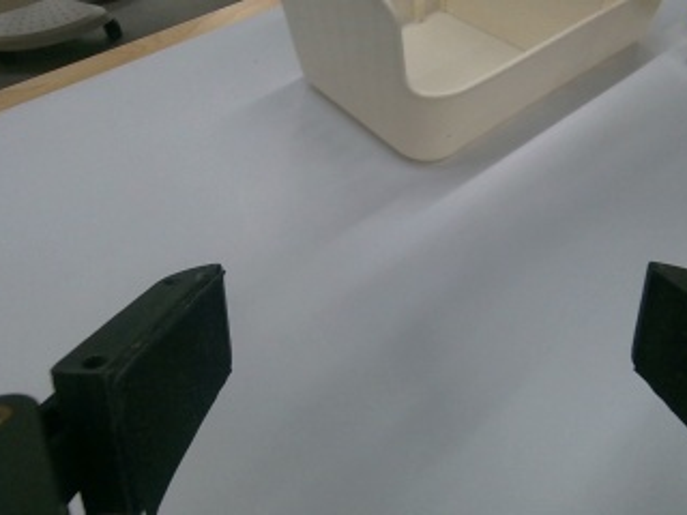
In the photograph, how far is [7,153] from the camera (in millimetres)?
295

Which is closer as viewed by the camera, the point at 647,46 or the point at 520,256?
the point at 520,256

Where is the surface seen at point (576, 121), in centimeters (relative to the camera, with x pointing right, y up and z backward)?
(13.7, 8.0, -26.4)

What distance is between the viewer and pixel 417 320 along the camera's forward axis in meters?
0.197

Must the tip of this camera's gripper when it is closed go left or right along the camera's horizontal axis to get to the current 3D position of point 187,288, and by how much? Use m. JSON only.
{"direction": "left", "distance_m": 0.047}

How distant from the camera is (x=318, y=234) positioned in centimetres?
23.1

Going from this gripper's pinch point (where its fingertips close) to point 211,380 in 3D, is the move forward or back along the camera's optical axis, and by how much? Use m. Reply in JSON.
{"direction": "back", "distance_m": 0.021}

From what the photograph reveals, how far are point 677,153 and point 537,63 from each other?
9.4cm

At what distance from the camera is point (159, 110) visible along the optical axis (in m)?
0.308

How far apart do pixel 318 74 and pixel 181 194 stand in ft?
0.344

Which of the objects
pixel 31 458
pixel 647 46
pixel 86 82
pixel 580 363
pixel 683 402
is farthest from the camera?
pixel 86 82

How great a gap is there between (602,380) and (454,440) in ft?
0.207

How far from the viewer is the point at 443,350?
0.187 meters

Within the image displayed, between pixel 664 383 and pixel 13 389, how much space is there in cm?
22.7

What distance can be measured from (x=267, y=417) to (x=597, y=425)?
0.402 feet

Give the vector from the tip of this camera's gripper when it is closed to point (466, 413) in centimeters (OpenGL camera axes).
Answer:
(2.8, -5.1, -5.9)

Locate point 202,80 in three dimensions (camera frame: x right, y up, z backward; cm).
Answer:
(-9.5, 12.1, -32.5)

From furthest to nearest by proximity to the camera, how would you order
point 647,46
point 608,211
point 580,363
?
point 647,46, point 608,211, point 580,363

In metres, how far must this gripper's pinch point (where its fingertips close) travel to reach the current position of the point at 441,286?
0.097

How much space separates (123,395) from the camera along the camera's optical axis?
6.5 centimetres

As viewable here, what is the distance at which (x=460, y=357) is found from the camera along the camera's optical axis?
18.5 centimetres

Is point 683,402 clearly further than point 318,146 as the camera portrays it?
No

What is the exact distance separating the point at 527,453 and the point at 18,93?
0.421m

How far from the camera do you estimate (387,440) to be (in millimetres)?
169

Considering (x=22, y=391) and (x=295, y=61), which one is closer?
(x=22, y=391)

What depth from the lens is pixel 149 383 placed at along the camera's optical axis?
7.1 cm

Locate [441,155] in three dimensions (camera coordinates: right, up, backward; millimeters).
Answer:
(52, 54, -244)
